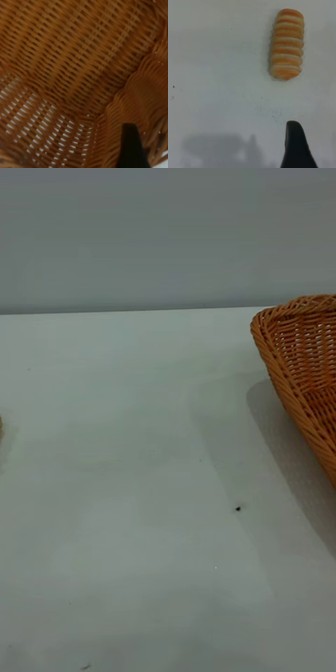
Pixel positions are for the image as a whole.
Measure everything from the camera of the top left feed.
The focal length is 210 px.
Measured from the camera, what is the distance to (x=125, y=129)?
0.377ft

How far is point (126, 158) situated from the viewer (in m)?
0.09

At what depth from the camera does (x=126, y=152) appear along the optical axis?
3.66 inches

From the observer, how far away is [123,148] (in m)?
0.10

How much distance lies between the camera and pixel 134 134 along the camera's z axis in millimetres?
108

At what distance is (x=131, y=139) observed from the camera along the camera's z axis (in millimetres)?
104

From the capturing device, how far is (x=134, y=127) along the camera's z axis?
117 mm
